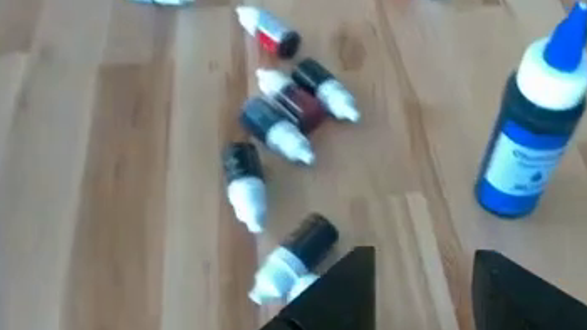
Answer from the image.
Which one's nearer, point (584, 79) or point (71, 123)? Point (584, 79)
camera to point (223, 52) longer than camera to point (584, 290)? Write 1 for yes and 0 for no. 1
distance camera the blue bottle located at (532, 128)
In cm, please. Approx. 21.3 centimetres
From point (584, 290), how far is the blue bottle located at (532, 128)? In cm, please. Approx. 9.2 centimetres
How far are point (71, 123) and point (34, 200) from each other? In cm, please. Approx. 5.2 centimetres
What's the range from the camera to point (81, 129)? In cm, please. Approx. 33.1 centimetres
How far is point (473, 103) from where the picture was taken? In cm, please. Approx. 31.9 centimetres
